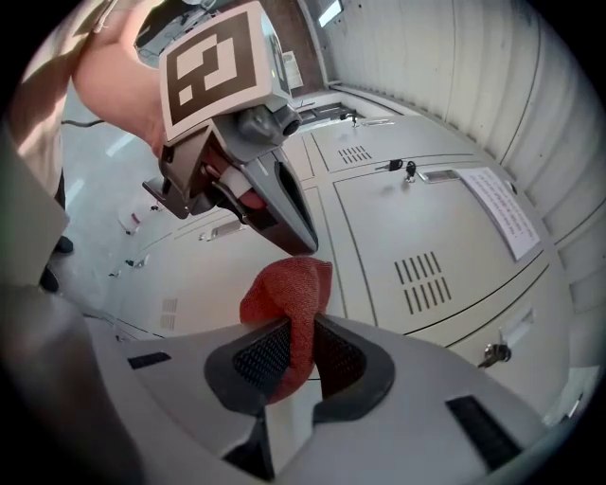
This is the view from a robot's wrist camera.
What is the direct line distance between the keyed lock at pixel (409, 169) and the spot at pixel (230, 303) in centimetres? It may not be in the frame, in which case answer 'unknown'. 36.2 cm
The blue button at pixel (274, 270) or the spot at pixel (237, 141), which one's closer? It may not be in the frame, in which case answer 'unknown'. unknown
